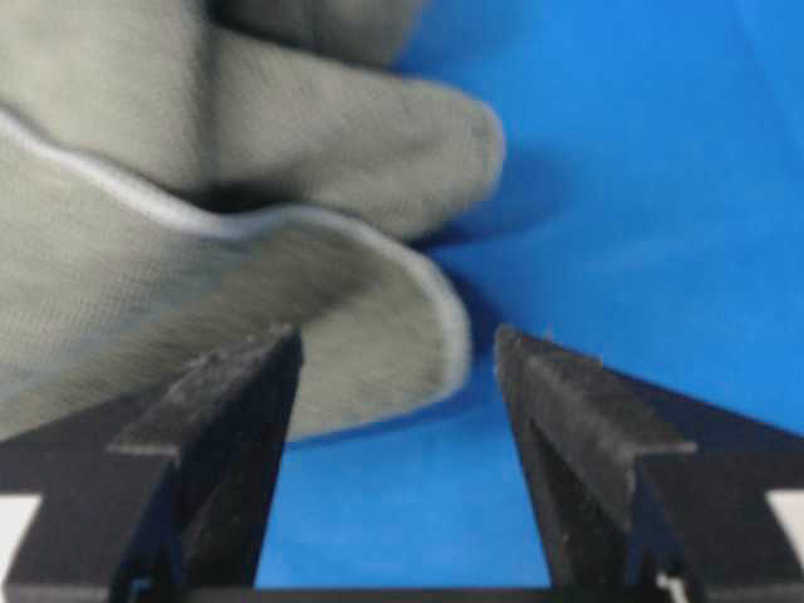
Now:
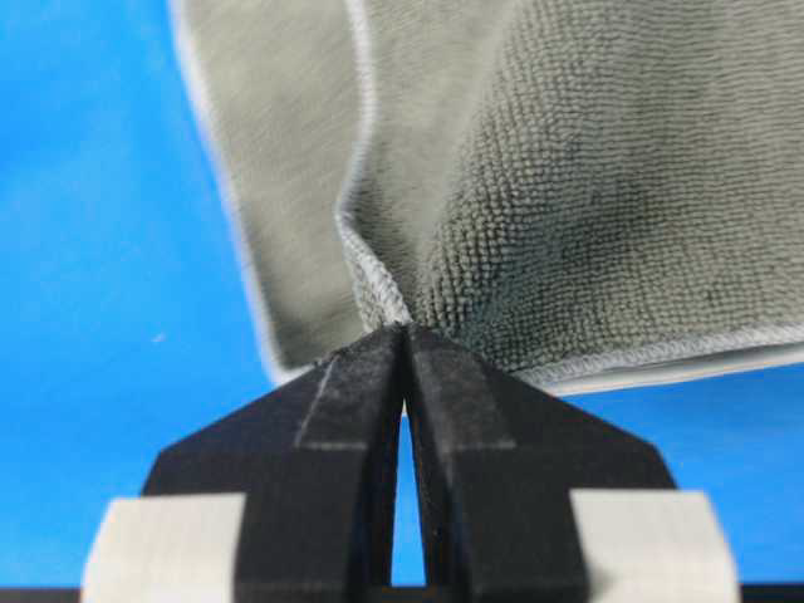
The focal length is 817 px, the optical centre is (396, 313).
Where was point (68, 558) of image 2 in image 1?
out of view
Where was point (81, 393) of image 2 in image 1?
out of view
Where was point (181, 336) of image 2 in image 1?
out of view
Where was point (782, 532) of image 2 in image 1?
out of view
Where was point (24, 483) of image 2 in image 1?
out of view
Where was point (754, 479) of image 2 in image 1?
out of view
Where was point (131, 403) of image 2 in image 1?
out of view
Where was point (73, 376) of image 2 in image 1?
out of view
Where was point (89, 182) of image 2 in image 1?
out of view
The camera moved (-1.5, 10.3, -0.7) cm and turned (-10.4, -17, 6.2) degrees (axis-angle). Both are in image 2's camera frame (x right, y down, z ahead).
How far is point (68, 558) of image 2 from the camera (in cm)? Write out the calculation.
Same point in image 1: out of view, so can't triangulate
Depth ≈ 29.7 cm
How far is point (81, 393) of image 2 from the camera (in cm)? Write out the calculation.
Same point in image 1: out of view, so can't triangulate
Depth ≈ 29.5 cm
